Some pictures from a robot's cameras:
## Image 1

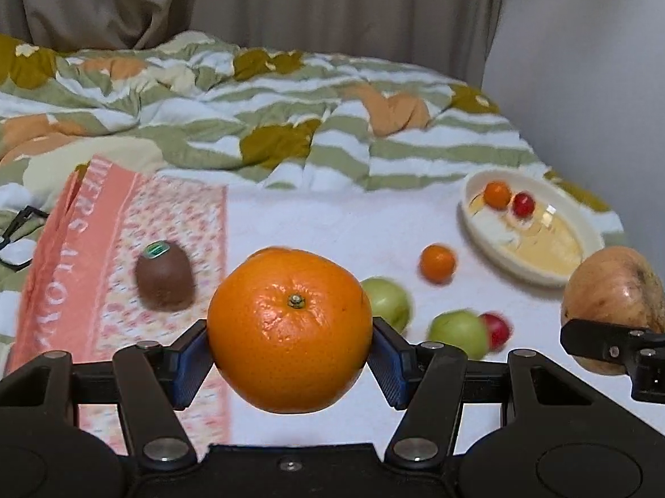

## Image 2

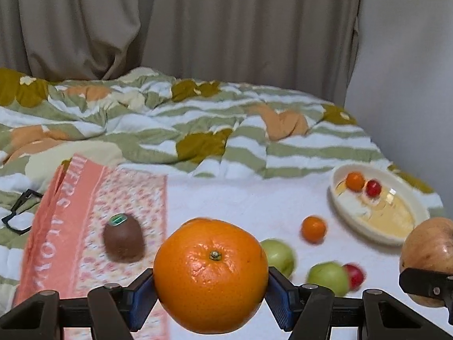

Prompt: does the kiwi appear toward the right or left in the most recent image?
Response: Left

